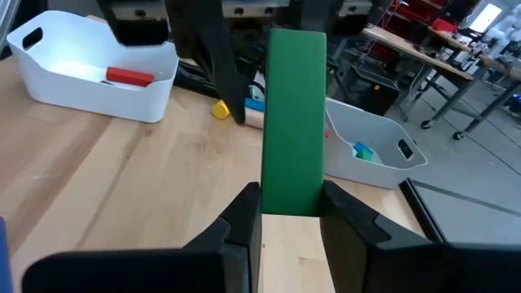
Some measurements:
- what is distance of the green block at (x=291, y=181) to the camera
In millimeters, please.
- 103mm
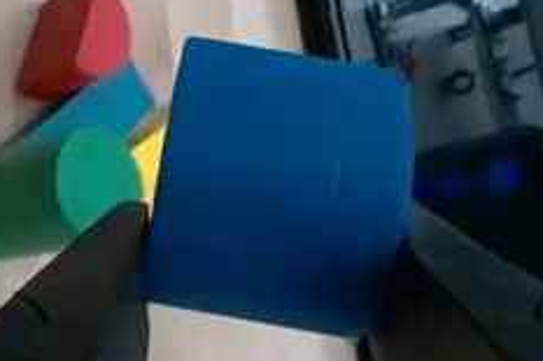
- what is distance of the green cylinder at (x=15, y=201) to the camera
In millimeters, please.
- 187mm
